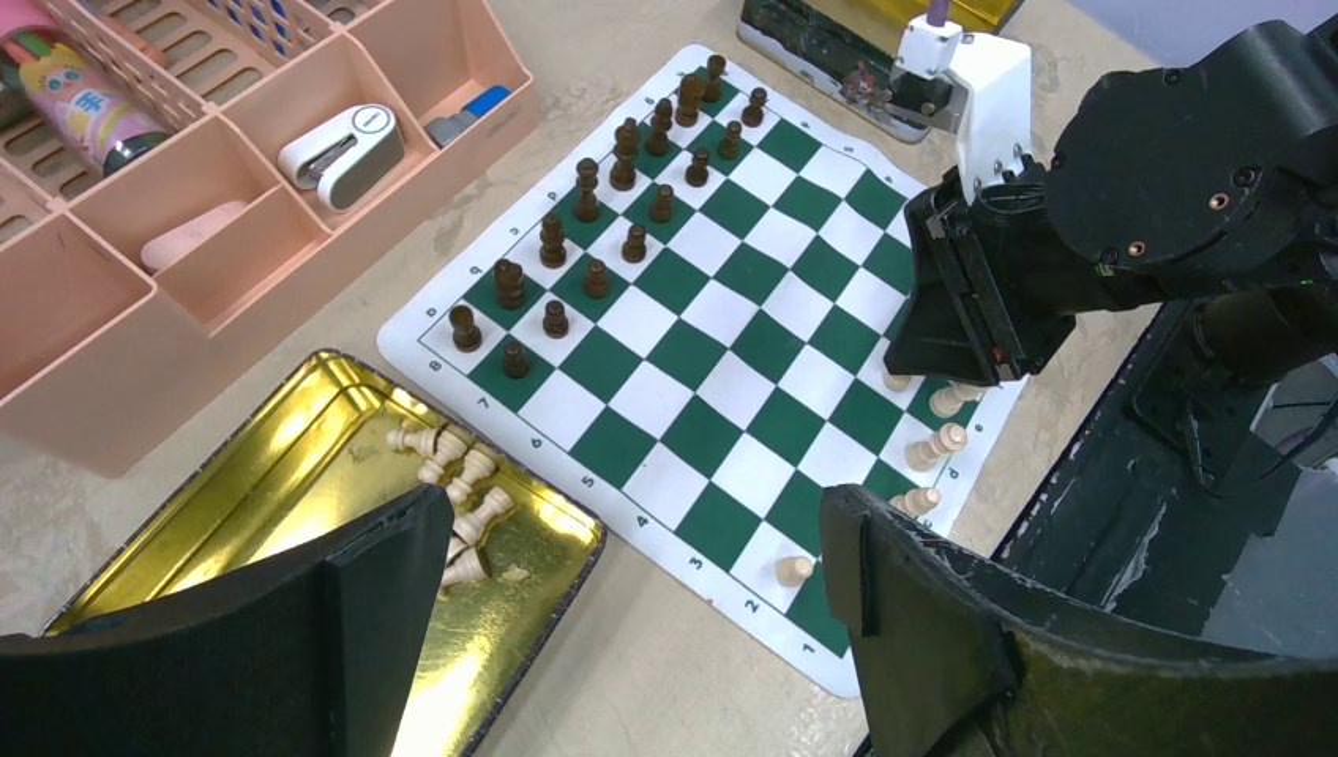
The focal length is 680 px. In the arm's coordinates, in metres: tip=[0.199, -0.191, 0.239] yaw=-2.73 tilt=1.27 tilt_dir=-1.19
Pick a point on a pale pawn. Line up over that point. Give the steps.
Pale pawn: at (945, 442)
Going straight down, the gripper lands at: (608, 617)
Offset right in the picture ≈ 0.176 m
Offset up in the picture ≈ 0.089 m
Picture right, in the arm's axes = (cos(yaw), sin(yaw)) = (cos(-2.73), sin(-2.73)) = (-0.916, -0.400)
Picture up, in the arm's axes = (-sin(yaw), cos(yaw)) = (0.400, -0.916)
Move = offset right × picture right + offset up × picture up = 0.176 × (-0.916, -0.400) + 0.089 × (0.400, -0.916) = (-0.126, -0.152) m
Target = tip + move = (0.199, -0.191) + (-0.126, -0.152) = (0.073, -0.343) m
Length of the move = √((-0.126)² + (-0.152)²) = 0.197 m
Lined up before the move (within 0.02 m)? 0.197 ≥ 0.02, so no
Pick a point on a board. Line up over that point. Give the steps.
Board: at (704, 406)
Going straight down, the gripper lands at: (608, 617)
Offset right in the picture ≈ 0.050 m
Offset up in the picture ≈ 0.119 m
Picture right, in the arm's axes = (cos(yaw), sin(yaw)) = (cos(-2.73), sin(-2.73)) = (-0.916, -0.400)
Picture up, in the arm's axes = (-sin(yaw), cos(yaw)) = (0.400, -0.916)
Move = offset right × picture right + offset up × picture up = 0.050 × (-0.916, -0.400) + 0.119 × (0.400, -0.916) = (0.002, -0.129) m
Target = tip + move = (0.199, -0.191) + (0.002, -0.129) = (0.201, -0.320) m
Length of the move = √(0.002² + (-0.129)²) = 0.129 m
Lined up before the move (within 0.02 m)? 0.129 ≥ 0.02, so no
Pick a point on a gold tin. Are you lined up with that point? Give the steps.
Gold tin: at (303, 469)
Going straight down, the gripper lands at: (608, 617)
Offset right in the picture ≈ -0.163 m
Offset up in the picture ≈ 0.069 m
Picture right, in the arm's axes = (cos(yaw), sin(yaw)) = (cos(-2.73), sin(-2.73)) = (-0.916, -0.400)
Picture up, in the arm's axes = (-sin(yaw), cos(yaw)) = (0.400, -0.916)
Move = offset right × picture right + offset up × picture up = -0.163 × (-0.916, -0.400) + 0.069 × (0.400, -0.916) = (0.177, 0.002) m
Target = tip + move = (0.199, -0.191) + (0.177, 0.002) = (0.376, -0.189) m
Length of the move = √(0.177² + 0.002²) = 0.177 m
Lined up (within 0.02 m)? 0.177 ≥ 0.02, so no
